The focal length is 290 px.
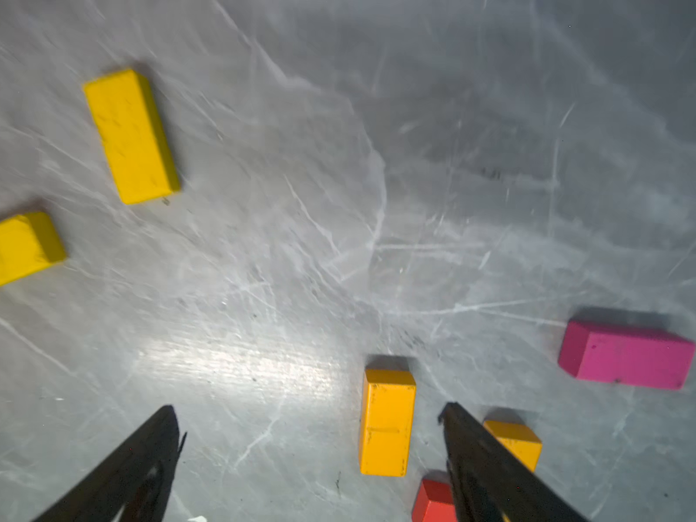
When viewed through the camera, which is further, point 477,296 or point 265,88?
point 477,296

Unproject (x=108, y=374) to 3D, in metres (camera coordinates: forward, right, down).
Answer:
(0.178, -0.160, 0.071)

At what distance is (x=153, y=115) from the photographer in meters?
0.14

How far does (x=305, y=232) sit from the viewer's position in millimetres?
173

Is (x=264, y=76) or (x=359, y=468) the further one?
(x=359, y=468)

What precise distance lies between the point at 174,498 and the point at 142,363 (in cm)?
10.0

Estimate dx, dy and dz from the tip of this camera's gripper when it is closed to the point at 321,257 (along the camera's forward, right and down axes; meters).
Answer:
(0.081, -0.005, -0.051)

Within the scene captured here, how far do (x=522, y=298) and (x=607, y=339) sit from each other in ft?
0.15

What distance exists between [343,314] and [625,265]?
0.17 metres

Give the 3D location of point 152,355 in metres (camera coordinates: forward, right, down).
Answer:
(0.178, -0.128, 0.058)

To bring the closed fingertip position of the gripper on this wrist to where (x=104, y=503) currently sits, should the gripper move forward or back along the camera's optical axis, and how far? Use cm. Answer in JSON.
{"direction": "back", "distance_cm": 3.8}

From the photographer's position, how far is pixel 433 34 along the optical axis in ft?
0.52

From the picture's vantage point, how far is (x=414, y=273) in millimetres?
184

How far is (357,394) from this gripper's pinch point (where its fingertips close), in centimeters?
10.8

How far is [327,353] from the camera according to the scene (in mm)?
189

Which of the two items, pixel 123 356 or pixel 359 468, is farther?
pixel 359 468

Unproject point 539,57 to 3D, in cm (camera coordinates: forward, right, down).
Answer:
(16.7, 10.0, -10.1)

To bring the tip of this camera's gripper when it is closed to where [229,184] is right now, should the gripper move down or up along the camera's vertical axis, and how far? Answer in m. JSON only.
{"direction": "up", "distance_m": 0.090}

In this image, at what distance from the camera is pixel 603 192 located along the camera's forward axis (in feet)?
0.61

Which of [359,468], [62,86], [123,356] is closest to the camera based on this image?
[62,86]

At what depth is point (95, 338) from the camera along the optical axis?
17.2 centimetres

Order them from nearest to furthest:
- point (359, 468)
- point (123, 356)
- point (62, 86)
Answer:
point (62, 86) → point (123, 356) → point (359, 468)

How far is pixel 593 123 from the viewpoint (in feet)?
0.58

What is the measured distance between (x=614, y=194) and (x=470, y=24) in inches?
4.76

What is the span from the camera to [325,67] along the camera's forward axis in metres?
0.16

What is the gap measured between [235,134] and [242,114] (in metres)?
0.01

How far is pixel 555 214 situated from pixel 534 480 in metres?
0.15
